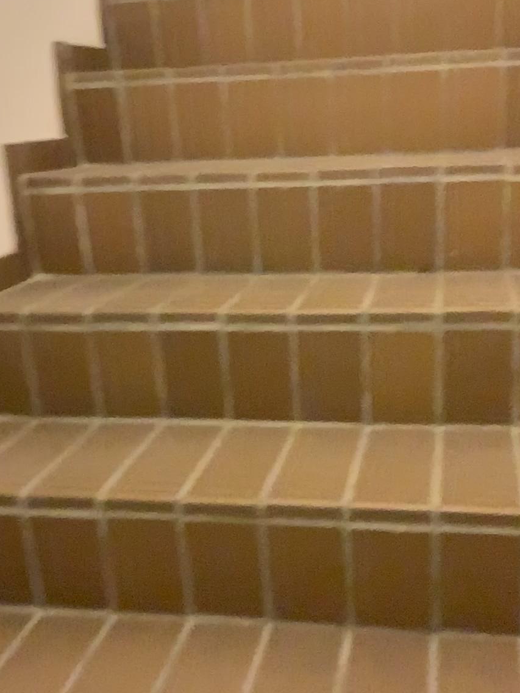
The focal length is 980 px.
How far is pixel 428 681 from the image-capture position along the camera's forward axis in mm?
1142

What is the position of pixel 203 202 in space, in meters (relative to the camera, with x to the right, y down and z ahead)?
(-0.10, -0.25, 1.70)

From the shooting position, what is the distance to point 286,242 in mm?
1692

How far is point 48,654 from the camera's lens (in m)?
1.23

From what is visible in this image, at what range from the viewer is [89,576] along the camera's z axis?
4.24 ft

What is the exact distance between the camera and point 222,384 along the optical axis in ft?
4.86

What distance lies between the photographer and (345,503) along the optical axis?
47.3 inches

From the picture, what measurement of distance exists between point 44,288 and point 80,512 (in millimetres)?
519

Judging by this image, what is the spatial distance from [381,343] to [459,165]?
0.39m

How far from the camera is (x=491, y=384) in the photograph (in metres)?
1.41

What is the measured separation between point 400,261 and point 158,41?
87 cm

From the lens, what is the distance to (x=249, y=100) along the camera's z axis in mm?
1954

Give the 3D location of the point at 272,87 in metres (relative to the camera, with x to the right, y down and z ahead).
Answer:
(0.03, -0.52, 1.97)

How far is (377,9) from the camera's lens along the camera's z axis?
2.14 metres

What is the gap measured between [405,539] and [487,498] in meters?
0.12

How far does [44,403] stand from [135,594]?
39cm

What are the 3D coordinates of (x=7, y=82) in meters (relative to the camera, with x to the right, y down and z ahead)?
(-0.46, -0.48, 1.79)
